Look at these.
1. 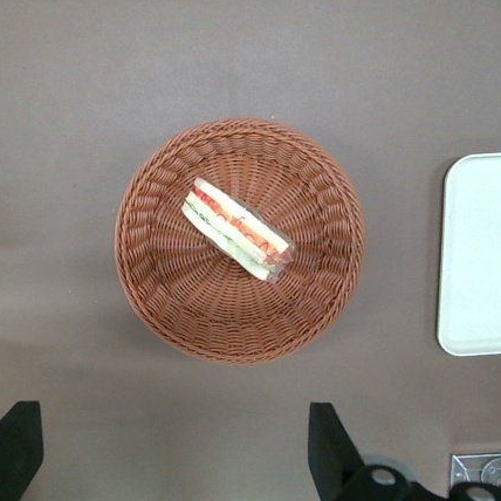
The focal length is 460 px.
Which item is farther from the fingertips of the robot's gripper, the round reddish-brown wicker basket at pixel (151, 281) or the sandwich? the round reddish-brown wicker basket
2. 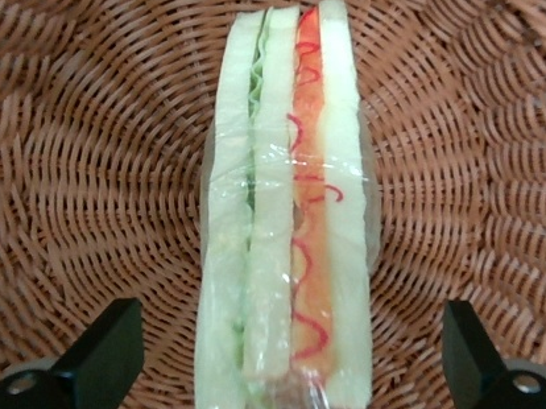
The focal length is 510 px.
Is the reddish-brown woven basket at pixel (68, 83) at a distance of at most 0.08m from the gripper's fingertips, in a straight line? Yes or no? no
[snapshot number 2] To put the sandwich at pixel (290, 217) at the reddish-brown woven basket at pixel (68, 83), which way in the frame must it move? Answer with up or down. up
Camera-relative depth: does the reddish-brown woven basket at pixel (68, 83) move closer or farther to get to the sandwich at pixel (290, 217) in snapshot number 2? closer
